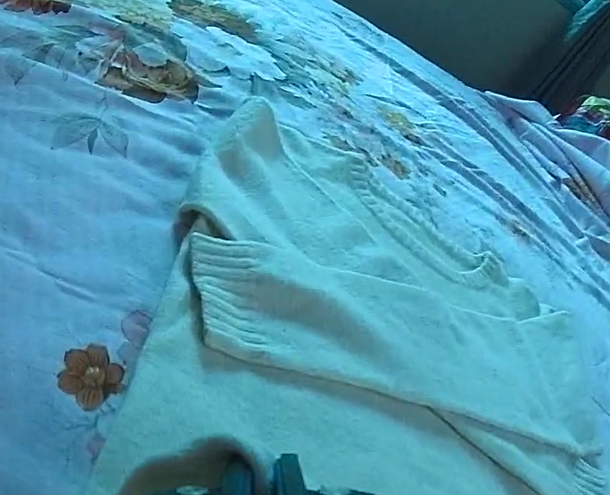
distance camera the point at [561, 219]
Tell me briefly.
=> 886 millimeters or so.
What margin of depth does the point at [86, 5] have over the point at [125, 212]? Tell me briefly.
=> Something like 182 millimeters.
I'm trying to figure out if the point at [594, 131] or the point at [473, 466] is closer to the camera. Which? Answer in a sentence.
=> That would be the point at [473, 466].
